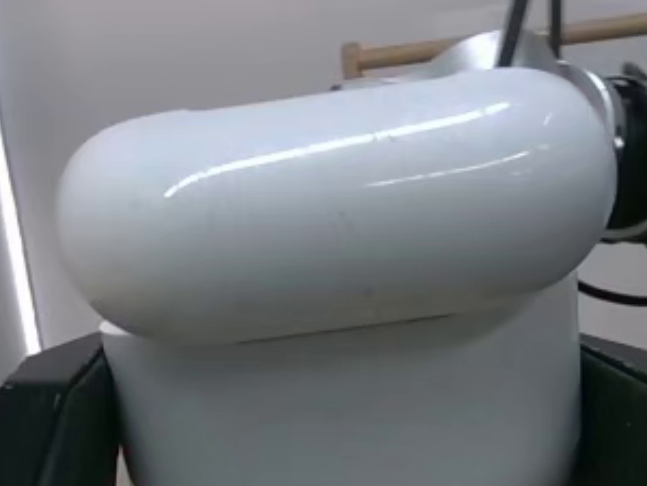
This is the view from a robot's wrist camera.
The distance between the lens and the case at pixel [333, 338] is 9 cm.
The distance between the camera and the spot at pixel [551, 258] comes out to 8 cm.
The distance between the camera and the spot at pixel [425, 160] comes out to 8 cm.
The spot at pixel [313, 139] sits 8 cm from the camera.
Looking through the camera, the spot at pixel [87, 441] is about 8 cm away.
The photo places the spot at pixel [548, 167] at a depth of 8 cm.
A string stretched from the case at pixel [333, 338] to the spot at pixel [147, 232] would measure 2 cm.
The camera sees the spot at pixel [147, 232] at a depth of 7 cm.
